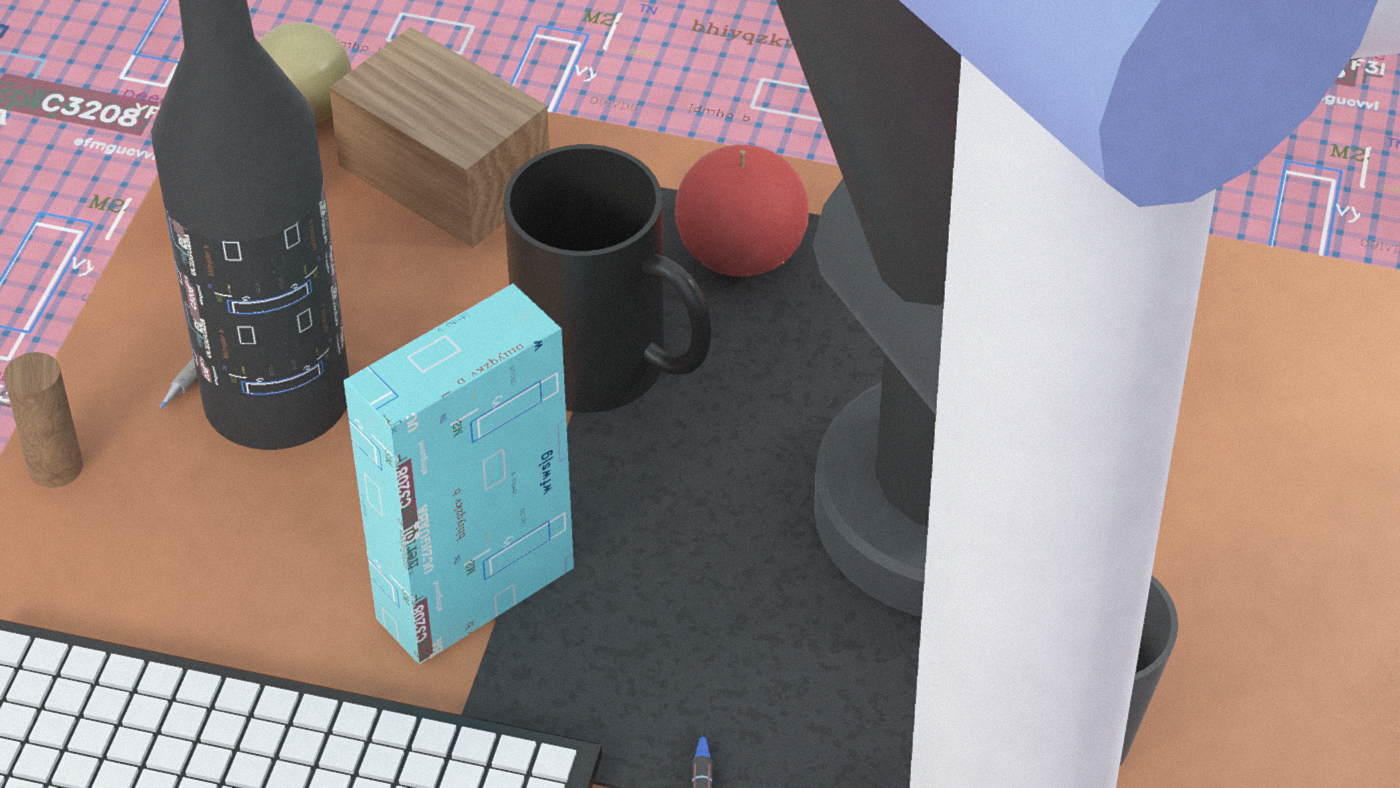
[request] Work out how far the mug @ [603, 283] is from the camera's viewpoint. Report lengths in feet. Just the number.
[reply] 4.6
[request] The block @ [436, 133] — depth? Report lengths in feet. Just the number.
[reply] 5.1
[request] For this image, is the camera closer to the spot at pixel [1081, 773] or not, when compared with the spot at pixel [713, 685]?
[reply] yes
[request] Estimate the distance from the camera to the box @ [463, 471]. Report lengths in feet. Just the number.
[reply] 4.3
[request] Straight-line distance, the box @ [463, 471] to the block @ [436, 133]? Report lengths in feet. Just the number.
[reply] 1.0
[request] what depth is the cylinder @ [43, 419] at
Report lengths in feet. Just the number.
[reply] 4.7
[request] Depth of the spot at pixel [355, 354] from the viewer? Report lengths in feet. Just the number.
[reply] 5.0
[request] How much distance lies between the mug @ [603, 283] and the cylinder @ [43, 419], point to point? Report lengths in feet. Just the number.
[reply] 0.9
